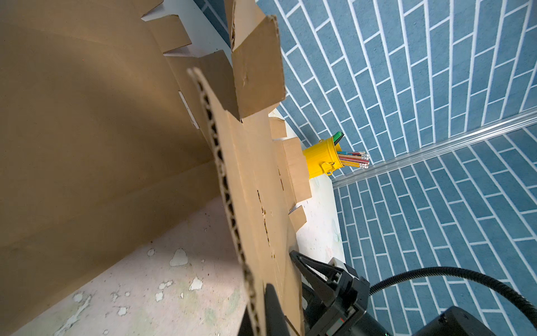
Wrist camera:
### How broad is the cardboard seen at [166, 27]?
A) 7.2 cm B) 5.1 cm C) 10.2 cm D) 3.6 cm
B

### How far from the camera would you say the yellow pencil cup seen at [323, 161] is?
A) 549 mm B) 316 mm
A

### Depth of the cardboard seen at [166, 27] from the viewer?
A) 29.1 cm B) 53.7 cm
A

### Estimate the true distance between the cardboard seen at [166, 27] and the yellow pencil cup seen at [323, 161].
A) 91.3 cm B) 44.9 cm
B

